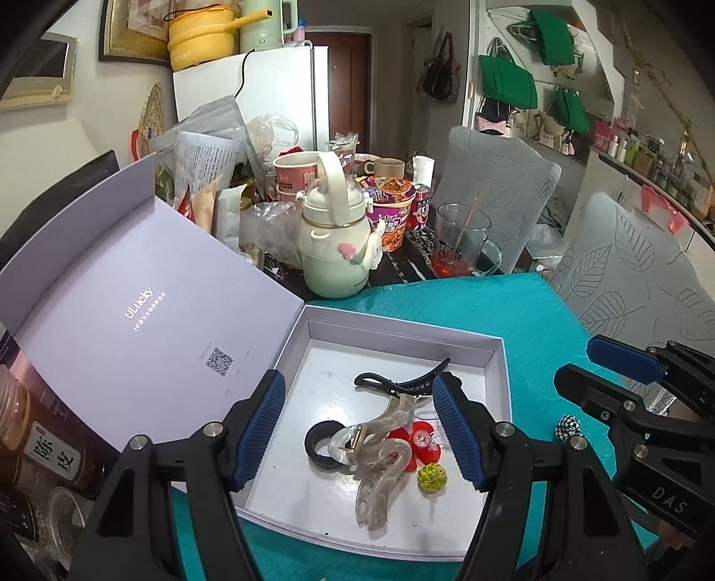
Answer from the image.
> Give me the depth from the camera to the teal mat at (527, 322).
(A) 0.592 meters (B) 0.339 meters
B
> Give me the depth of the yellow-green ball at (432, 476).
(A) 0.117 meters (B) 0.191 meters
B
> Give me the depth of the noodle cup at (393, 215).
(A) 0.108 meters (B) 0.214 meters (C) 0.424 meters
C
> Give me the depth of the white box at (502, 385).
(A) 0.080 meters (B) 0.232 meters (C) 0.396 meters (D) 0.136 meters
B
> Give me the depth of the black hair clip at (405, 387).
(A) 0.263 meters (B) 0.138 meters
A
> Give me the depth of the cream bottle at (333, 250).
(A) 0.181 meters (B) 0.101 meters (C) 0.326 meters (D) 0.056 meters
C
